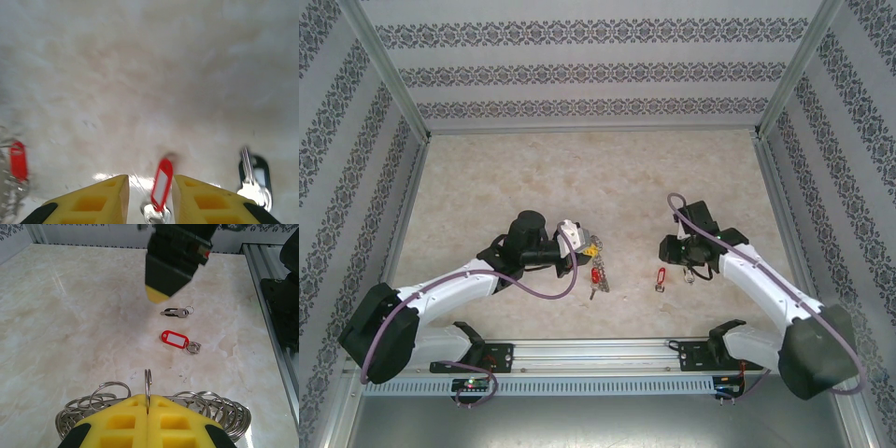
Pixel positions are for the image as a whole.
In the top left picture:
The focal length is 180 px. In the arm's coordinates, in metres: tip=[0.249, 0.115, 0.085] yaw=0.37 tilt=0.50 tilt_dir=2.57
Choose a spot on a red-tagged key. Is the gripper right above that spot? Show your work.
Red-tagged key: pixel (161, 183)
Where the gripper would land: (175, 148)
Offset right in the image ≈ -0.012 m
Offset up in the image ≈ -0.031 m
Image right, in the arm's axes = (cos(yaw), sin(yaw)) = (cos(0.37), sin(0.37)) = (0.932, 0.362)
Image up, in the arm's axes = (-sin(yaw), cos(yaw)) = (-0.362, 0.932)
Move = offset right × image right + offset up × image up = -0.012 × (0.932, 0.362) + (-0.031) × (-0.362, 0.932) = (0.000, -0.033) m
New position = tip + move = (0.249, 0.115) + (0.000, -0.033) = (0.249, 0.082) m
Distance to move = √(0.000² + (-0.033)²) = 0.033 m
Lined up (within 0.02 m)? 0.033 ≥ 0.02, so no
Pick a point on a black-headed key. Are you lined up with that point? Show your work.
Black-headed key: pixel (253, 179)
Where the gripper would land: (175, 148)
Offset right in the image ≈ 0.064 m
Offset up in the image ≈ -0.020 m
Image right, in the arm's axes = (cos(yaw), sin(yaw)) = (cos(0.37), sin(0.37)) = (0.932, 0.362)
Image up, in the arm's axes = (-sin(yaw), cos(yaw)) = (-0.362, 0.932)
Move = offset right × image right + offset up × image up = 0.064 × (0.932, 0.362) + (-0.020) × (-0.362, 0.932) = (0.067, 0.005) m
New position = tip + move = (0.249, 0.115) + (0.067, 0.005) = (0.316, 0.120) m
Distance to move = √(0.067² + 0.005²) = 0.067 m
Lined up (within 0.02 m)? 0.067 ≥ 0.02, so no
